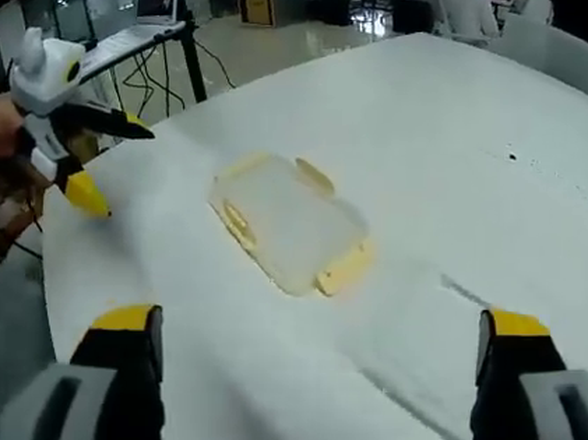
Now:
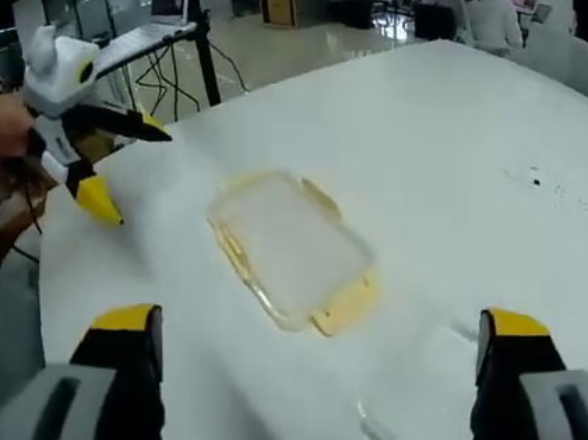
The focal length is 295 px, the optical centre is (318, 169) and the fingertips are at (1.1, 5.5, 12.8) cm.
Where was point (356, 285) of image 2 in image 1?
[352, 252]
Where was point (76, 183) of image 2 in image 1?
[64, 179]
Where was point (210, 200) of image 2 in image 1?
[207, 185]
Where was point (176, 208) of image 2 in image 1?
[172, 196]
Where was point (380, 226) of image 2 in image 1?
[371, 200]
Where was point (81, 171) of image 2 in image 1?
[70, 166]
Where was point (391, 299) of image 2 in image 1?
[386, 262]
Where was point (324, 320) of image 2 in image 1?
[325, 280]
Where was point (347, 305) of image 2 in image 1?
[344, 267]
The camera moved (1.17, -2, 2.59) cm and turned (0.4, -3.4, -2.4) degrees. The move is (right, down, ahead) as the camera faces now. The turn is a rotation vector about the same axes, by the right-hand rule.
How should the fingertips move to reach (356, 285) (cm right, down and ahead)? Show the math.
Match in image 1: (352, 252)
Lens distortion: too large to triangulate
Depth by eye ≈ 22.7 cm
Right of the camera ≈ 3.1 cm
Down from the camera ≈ 9.5 cm
Offset = (right, down, depth) - fingertips = (3.1, 9.5, 22.7) - (1.1, 5.5, 12.8) = (2.0, 4.0, 9.9) cm
If I closed now, would that point be between the fingertips? no
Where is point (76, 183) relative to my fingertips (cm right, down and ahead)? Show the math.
Match in image 1: (64, 179)
Lens distortion: too large to triangulate
Depth by eye ≈ 19.2 cm
Right of the camera ≈ -21.0 cm
Down from the camera ≈ 1.2 cm
Offset = (right, down, depth) - fingertips = (-21.0, 1.2, 19.2) - (1.1, 5.5, 12.8) = (-22.1, -4.3, 6.4) cm
If I closed now, would that point be between the fingertips? no
